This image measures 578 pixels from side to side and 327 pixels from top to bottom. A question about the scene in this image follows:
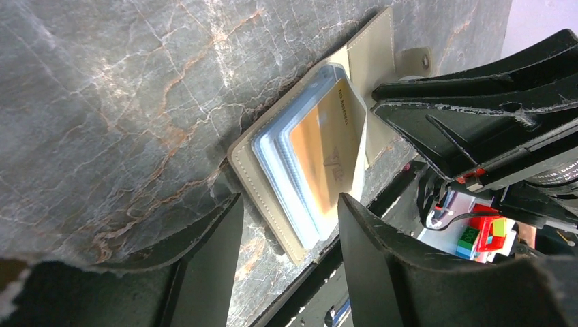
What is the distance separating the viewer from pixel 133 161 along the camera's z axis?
109mm

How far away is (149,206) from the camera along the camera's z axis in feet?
0.39

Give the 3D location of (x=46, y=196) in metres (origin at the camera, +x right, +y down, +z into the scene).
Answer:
(-0.078, 0.010, 0.092)

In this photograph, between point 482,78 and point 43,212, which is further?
point 482,78

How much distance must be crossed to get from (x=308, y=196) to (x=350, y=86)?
69 millimetres

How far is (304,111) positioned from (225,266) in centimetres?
8.4

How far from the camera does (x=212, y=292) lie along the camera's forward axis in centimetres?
8.8

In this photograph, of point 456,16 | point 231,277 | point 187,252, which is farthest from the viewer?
point 456,16

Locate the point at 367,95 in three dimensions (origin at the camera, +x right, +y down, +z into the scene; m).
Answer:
(0.054, -0.051, 0.216)

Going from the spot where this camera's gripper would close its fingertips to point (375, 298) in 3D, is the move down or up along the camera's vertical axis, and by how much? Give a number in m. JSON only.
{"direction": "down", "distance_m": 0.018}

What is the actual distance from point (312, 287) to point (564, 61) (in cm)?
23.3

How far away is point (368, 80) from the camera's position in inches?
8.34

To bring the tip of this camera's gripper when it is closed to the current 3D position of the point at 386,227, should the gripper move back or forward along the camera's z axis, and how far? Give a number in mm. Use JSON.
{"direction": "back", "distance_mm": 50}

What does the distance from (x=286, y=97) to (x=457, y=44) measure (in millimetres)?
289

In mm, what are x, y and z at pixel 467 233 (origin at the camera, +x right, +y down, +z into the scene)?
(433, 171, 730)

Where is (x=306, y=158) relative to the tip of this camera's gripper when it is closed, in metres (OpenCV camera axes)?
(0.009, -0.022, 0.010)

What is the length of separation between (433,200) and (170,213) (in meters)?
0.36

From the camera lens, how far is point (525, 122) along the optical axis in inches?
6.90

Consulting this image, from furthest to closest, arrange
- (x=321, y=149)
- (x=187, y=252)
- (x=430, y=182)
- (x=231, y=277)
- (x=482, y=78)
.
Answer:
1. (x=430, y=182)
2. (x=482, y=78)
3. (x=321, y=149)
4. (x=231, y=277)
5. (x=187, y=252)

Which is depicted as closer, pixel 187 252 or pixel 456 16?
pixel 187 252

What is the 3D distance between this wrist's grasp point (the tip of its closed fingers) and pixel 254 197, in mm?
20

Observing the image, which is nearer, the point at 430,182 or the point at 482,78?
the point at 482,78

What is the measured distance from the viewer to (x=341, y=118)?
17.4cm

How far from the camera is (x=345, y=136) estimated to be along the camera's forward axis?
7.14 inches

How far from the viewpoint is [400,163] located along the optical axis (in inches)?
12.05

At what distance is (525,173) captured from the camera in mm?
194
